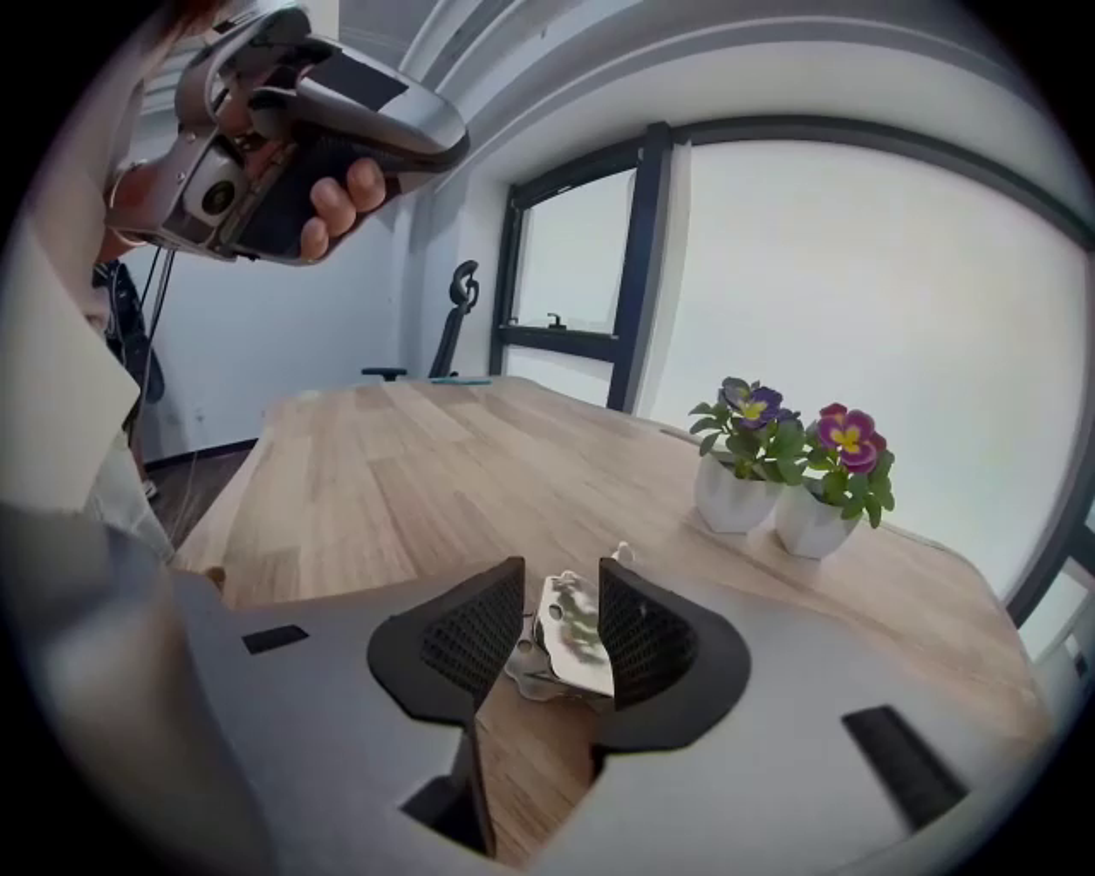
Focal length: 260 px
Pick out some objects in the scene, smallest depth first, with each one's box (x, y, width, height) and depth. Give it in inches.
purple pansy plant: [691, 378, 115, 106], 7.0 in
white flower pot: [695, 455, 89, 79], 8.6 in
black office chair: [361, 260, 118, 122], 37.2 in

